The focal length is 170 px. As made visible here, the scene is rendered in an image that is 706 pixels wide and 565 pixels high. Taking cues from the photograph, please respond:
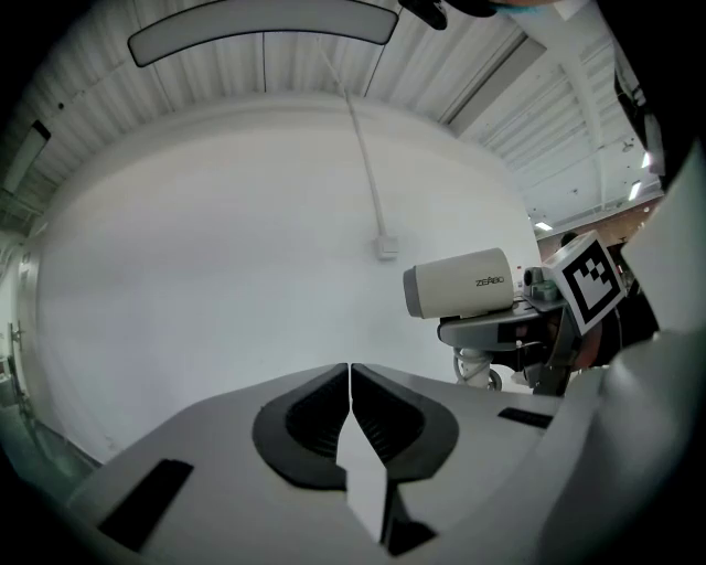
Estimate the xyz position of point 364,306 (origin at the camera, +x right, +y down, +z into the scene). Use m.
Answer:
(0.041, 0.086, 0.577)

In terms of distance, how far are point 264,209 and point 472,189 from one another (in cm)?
122.6

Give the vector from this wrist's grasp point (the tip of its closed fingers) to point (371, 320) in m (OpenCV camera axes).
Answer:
(0.057, 0.084, 0.465)

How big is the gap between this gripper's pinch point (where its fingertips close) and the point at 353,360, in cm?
47.9

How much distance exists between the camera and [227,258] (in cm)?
48.2

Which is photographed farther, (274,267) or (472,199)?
(472,199)

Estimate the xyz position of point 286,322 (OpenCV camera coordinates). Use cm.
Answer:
(-21.3, 13.2, 50.4)

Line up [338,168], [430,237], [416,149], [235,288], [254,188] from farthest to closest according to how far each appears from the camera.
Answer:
[416,149] → [430,237] → [338,168] → [254,188] → [235,288]

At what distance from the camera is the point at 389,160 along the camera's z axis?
722 mm

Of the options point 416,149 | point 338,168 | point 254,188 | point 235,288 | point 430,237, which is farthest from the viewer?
point 416,149

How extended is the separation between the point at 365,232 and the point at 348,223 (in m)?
0.075

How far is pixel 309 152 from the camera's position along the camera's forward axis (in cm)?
61.6

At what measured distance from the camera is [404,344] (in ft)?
1.946

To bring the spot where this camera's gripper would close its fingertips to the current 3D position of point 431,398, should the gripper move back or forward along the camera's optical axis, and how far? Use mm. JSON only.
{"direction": "back", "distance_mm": 49}

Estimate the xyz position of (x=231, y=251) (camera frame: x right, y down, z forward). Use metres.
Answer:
(-0.414, -0.104, 0.488)

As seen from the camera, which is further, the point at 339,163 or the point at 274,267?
the point at 339,163

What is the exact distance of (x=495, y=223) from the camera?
897 millimetres

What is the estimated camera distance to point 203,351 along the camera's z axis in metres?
0.417

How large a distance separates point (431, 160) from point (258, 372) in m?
1.336

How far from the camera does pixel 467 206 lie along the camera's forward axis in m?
0.825

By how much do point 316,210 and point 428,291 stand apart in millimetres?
539

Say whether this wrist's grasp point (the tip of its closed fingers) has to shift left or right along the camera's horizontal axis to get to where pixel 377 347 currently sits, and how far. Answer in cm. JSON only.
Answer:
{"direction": "right", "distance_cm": 8.1}

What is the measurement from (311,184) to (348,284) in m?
0.420

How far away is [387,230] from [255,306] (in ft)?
1.839

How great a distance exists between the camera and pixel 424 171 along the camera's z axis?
0.775 meters

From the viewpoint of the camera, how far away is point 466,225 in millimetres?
791
